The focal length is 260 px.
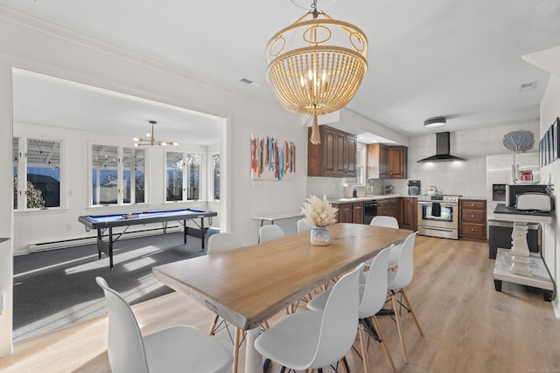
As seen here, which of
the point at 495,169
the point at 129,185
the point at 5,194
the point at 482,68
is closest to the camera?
the point at 5,194

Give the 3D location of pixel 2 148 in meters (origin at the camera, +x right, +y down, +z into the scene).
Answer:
(-2.04, -0.28, 1.90)

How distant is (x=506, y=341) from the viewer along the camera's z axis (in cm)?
207

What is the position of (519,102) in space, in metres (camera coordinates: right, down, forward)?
(3.83, -1.34, 4.13)

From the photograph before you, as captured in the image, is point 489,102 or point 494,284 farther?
point 489,102

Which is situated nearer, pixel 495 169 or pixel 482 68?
pixel 482 68

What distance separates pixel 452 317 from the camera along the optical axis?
2.44 metres

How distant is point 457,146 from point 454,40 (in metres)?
4.94

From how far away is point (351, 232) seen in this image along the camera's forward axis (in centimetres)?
261

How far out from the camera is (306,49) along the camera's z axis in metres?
1.42

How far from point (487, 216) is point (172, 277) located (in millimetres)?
6365

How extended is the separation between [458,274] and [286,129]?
330 centimetres

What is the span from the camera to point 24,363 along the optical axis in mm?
1799

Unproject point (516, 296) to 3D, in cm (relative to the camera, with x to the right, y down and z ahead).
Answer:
(267, 124, 291)

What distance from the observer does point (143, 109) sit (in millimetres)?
4141

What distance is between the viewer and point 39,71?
2.05 meters

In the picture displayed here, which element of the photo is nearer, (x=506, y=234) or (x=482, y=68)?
(x=482, y=68)

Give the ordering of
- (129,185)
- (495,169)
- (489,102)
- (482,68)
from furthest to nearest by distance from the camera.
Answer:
(129,185), (495,169), (489,102), (482,68)

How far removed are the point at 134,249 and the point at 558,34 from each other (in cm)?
641

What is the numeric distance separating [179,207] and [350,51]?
22.4 feet

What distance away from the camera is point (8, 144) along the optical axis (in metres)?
1.93

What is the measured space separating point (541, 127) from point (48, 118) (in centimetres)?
819

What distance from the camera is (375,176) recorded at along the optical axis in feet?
21.9
